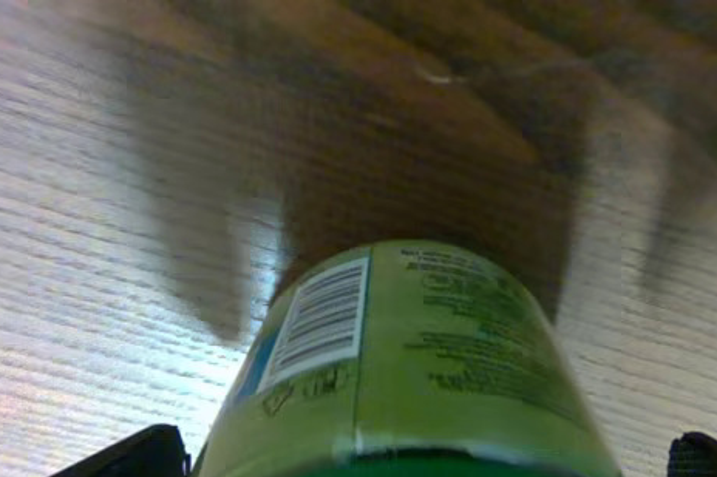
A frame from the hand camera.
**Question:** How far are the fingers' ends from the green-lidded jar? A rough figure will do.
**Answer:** 4 centimeters.

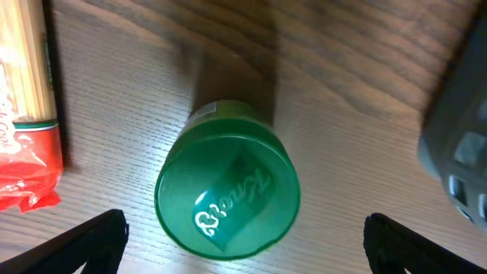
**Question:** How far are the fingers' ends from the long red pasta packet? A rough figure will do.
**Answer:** 15 centimeters.

